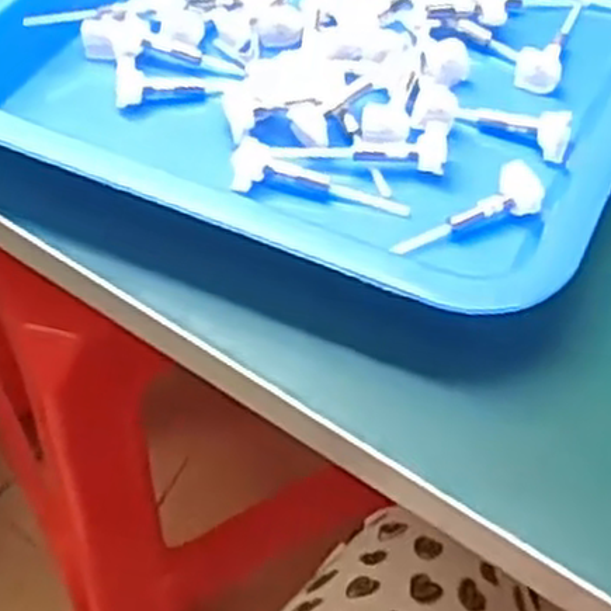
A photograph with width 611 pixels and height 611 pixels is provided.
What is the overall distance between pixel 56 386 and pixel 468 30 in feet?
1.315

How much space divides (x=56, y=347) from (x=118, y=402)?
0.058 meters

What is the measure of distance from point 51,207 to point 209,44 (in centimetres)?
10.4

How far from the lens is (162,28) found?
1.397ft

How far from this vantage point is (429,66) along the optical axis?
405 mm

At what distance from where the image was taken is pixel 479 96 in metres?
0.408

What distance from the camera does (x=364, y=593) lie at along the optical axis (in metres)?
0.549

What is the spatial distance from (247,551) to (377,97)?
0.643 metres

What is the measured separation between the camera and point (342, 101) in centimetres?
38.9

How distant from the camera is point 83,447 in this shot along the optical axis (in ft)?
2.397

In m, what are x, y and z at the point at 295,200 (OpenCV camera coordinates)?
(-0.004, -0.040, 0.374)

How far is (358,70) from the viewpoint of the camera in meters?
0.400

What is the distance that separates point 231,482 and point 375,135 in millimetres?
793

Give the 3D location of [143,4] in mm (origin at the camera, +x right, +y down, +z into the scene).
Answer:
(-70, -130, 429)

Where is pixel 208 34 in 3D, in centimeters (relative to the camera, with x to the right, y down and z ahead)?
(-4.2, -11.7, 42.7)

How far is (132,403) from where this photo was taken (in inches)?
27.85

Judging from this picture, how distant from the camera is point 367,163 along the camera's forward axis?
37.7 centimetres
